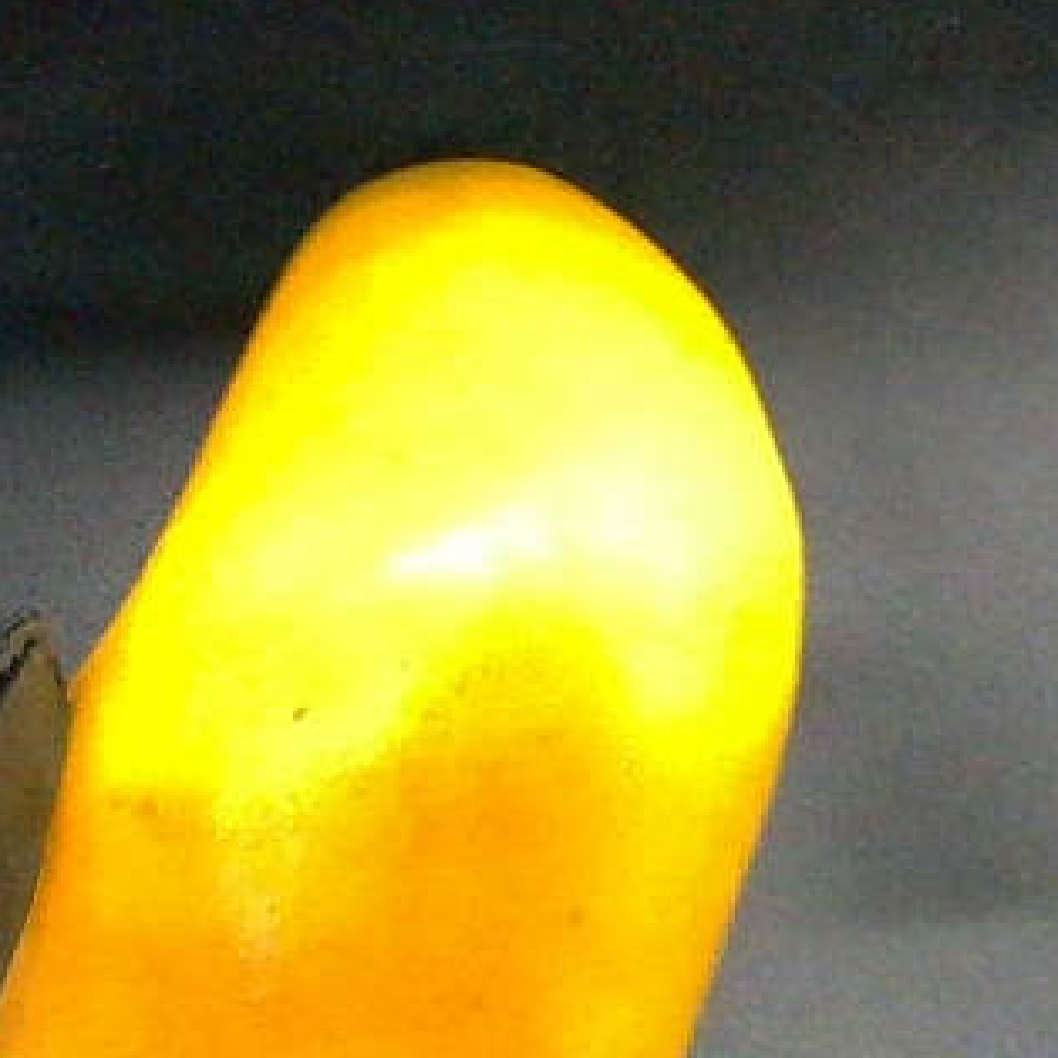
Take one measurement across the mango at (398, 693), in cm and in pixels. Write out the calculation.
Physical size ~ 5.3 cm
Edges: (117, 620), (769, 790)
Size in the image = sqrt((769 - 117)**2 + (790 - 620)**2) = 674 px
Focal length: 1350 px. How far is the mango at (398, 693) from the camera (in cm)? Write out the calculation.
Depth = focal length * physical size / size in the image = 1350 * 5.3 / 674 = 10.6 cm
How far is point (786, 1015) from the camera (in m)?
0.144
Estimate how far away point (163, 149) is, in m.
0.161
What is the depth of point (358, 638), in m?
0.098
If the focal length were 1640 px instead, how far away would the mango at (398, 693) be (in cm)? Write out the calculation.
Depth = focal length * physical size / size in the image = 1640 * 5.3 / 674 = 12.9 cm
